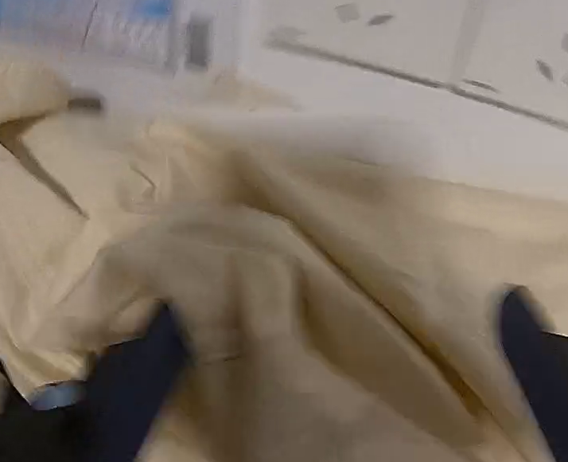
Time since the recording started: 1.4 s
<question>Which is nearer to the camera, would you say: the surface at column 387, row 97 or the surface at column 139, row 296?</question>
<answer>The surface at column 139, row 296.</answer>
<question>Is the surface at column 119, row 21 more in the foreground than the cream garment at column 339, row 371?</question>
<answer>no</answer>
<question>Please report the distance between the lens and the surface at column 271, row 12.</question>
<answer>Somewhere near 8.1 inches.</answer>
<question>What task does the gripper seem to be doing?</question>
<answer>Handling or folding cloth</answer>
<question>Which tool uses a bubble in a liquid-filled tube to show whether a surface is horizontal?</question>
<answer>A spirit level</answer>
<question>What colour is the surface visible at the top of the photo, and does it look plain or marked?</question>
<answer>It is a white surface with some grey leaf-like marks and lines on it.</answer>
<question>Does the surface at column 255, row 175 fall at a range of less than 3.4 inches from the camera?</question>
<answer>no</answer>
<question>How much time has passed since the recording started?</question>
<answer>1.4 seconds have passed since the recording started.</answer>
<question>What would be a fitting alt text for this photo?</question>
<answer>A blurry close-up of crumpled cream fabric with dark gripper tips at the lower edges.</answer>
